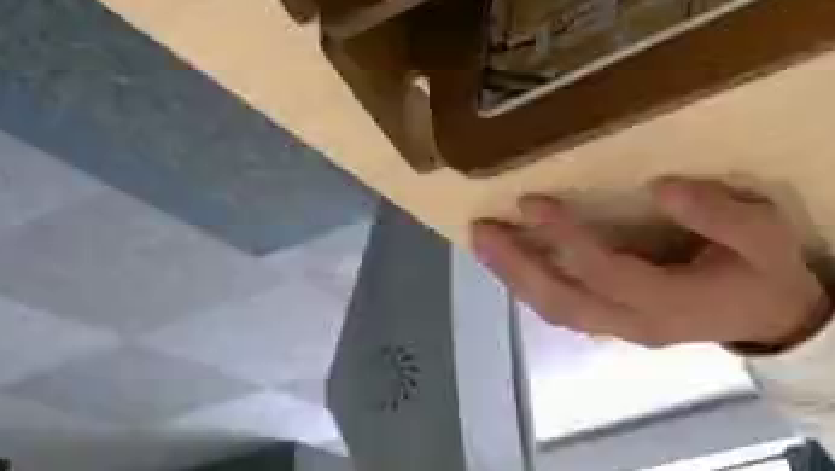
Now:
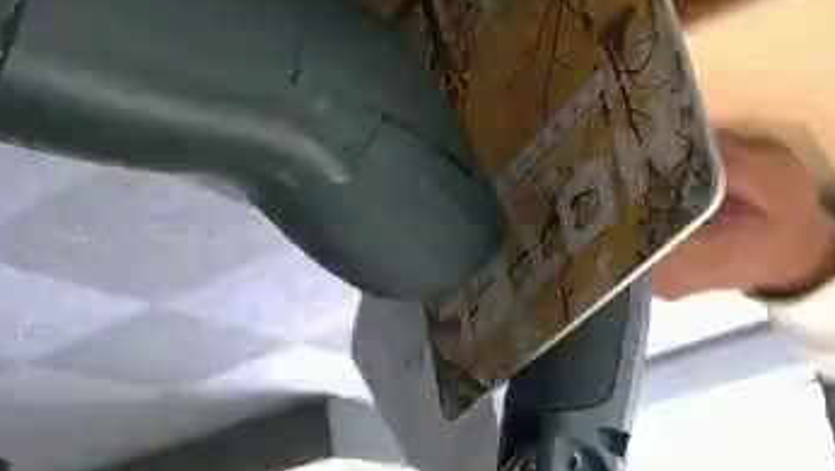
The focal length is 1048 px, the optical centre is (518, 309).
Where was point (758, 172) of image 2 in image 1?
[746, 224]
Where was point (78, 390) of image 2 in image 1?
[42, 420]
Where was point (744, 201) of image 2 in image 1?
[731, 251]
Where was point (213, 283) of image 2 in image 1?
[188, 321]
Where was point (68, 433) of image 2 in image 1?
[28, 465]
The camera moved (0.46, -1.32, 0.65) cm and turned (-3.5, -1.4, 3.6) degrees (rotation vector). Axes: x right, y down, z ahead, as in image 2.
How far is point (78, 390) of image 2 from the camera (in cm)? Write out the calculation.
Match in image 1: (42, 420)
Lens distortion: small
With the camera's turn undone = (42, 420) rotated by (3.5, 1.4, -3.6) degrees = (81, 383)
Shift in y = 383 - 390 = -7 px, too small to triangulate
Depth ≈ 314.3 cm
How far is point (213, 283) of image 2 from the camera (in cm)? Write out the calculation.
Match in image 1: (188, 321)
Lens distortion: small
With the camera's turn undone = (188, 321) rotated by (3.5, 1.4, -3.6) degrees = (215, 277)
Shift in y = 277 - 283 = -6 px, too small to triangulate
Depth ≈ 253.2 cm
